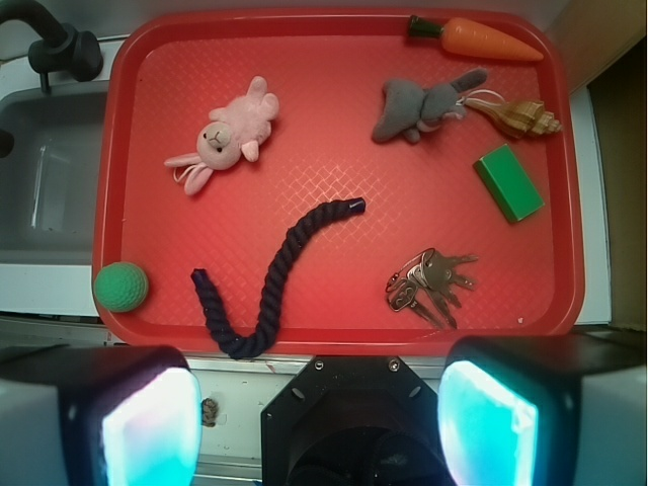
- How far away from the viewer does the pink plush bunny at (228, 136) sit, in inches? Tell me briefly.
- The pink plush bunny at (228, 136) has a depth from the camera of 10.6 in.
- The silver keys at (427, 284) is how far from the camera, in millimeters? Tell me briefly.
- The depth of the silver keys at (427, 284) is 276 mm.
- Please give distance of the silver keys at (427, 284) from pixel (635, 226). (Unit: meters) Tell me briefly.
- The distance from the silver keys at (427, 284) to pixel (635, 226) is 0.188 m.
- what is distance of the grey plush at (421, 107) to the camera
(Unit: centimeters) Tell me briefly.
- The grey plush at (421, 107) is at a depth of 26.6 cm.
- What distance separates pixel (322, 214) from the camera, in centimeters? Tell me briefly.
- Relative to the camera, pixel (322, 214) sits at a depth of 27.7 cm.
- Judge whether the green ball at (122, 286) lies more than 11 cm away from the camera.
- Yes
